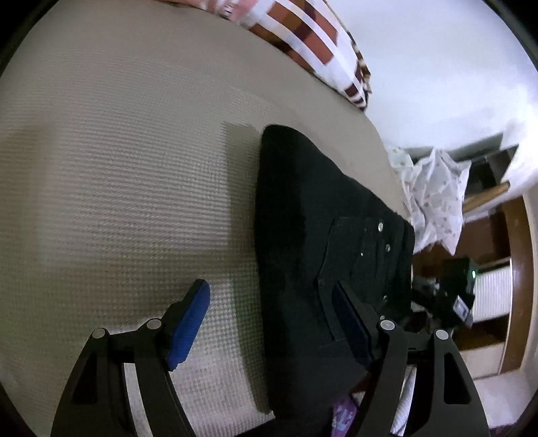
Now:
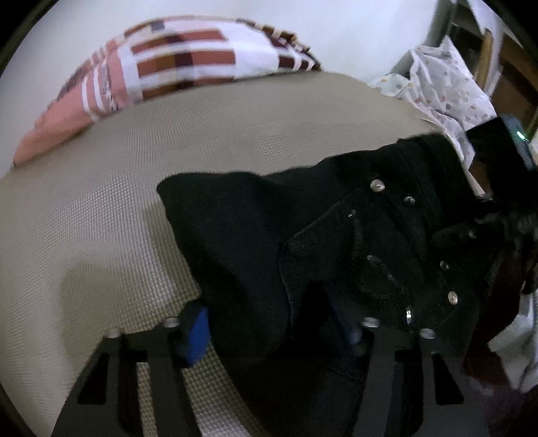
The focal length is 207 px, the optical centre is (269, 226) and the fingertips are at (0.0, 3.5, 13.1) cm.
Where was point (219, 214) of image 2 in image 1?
[313, 180]
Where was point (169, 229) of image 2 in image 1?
[252, 162]
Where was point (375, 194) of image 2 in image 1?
[377, 230]
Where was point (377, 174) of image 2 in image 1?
[382, 220]
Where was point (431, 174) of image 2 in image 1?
[402, 242]
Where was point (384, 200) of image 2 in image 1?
[378, 237]
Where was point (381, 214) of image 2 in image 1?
[373, 243]
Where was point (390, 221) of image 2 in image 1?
[375, 252]
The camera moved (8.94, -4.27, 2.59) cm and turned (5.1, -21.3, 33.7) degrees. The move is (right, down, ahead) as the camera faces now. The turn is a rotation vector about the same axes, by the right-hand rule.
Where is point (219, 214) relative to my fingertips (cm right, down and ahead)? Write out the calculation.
Match in image 1: (313, 180)
Lens distortion: small
With the camera's turn undone = (313, 180) rotated by (-5.1, 21.3, -33.7) degrees = (364, 151)
Disparity in x = 364 - 219 = 145 px
Pixels from centre = 364 - 269 = 95 px
Depth = (focal length · move right - pixels from centre · move ahead) / disparity = (207 · 8.94 - 95 · 2.59) / 145 = (1850.58 - 246.05) / 145 = 1604.53 / 145 = 11.1 cm
Right of the camera = (x - centre x) · depth / focal length = (219 - 269) · 11.1 / 207 = -2.7 cm
Down from the camera = (y - centre y) · depth / focal length = (214 - 226) · 11.1 / 207 = -0.6 cm
From the fingertips = (right, down, depth) - fingertips = (-2.7, -0.6, 11.1) - (0.0, 3.5, 13.1) = (-2.7, -4.1, -2.0) cm
Would the fingertips close on that exact spot? no
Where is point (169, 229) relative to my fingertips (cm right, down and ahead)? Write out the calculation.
Match in image 1: (252, 162)
Lens distortion: small
With the camera's turn undone = (252, 162) rotated by (-5.1, 21.3, -33.7) degrees = (298, 178)
Disparity in x = 298 - 169 = 129 px
Pixels from centre = 298 - 269 = 29 px
Depth = (focal length · move right - pixels from centre · move ahead) / disparity = (207 · 8.94 - 29 · 2.59) / 129 = (1850.58 - 75.11) / 129 = 1775.47 / 129 = 13.8 cm
Right of the camera ≈ -7.3 cm
Down from the camera ≈ 0.2 cm
From the fingertips = (right, down, depth) - fingertips = (-7.3, 0.2, 13.8) - (0.0, 3.5, 13.1) = (-7.3, -3.3, 0.7) cm
Would the fingertips close on that exact spot? no
